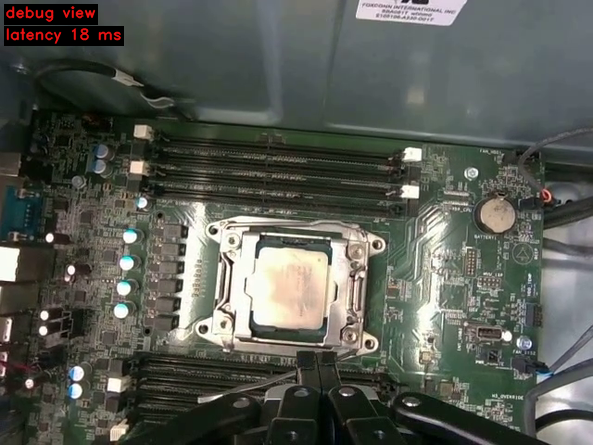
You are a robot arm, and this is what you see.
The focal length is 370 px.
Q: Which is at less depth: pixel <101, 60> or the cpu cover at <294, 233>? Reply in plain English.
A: It's pixel <101, 60>.
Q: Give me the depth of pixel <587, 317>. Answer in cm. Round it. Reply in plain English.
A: About 22 centimeters.
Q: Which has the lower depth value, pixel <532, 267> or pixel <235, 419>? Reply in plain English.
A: The nearer one is pixel <235, 419>.
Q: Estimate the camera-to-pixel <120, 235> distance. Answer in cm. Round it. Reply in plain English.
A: Maybe 21 centimeters.
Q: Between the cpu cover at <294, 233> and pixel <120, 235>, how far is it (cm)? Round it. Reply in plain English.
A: Best guess: 10 centimeters.
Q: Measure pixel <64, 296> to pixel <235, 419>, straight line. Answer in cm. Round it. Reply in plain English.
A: Around 16 centimeters, point to point.
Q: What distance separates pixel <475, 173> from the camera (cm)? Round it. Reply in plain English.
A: I'd say 21 centimeters.
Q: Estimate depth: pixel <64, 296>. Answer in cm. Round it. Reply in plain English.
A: Somewhere near 21 centimeters.
